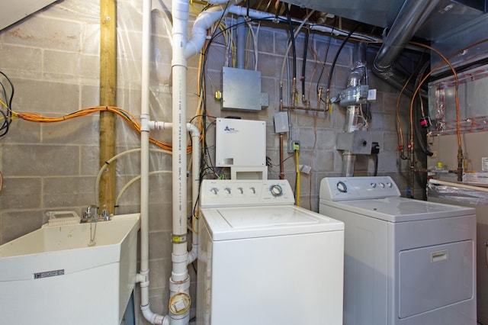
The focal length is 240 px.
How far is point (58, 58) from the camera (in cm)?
121.9
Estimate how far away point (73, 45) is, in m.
1.24
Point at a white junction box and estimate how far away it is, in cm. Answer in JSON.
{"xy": [240, 143], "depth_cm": 142.6}
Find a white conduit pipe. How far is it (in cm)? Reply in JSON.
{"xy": [194, 175], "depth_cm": 133.0}
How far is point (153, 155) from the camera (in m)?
1.35
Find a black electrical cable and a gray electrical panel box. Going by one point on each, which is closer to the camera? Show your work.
Black electrical cable: at (326, 55), depth ≈ 166.3 cm
Gray electrical panel box: at (242, 90), depth ≈ 142.2 cm
Compare the depths: 142.2 < 166.3
Answer: gray electrical panel box
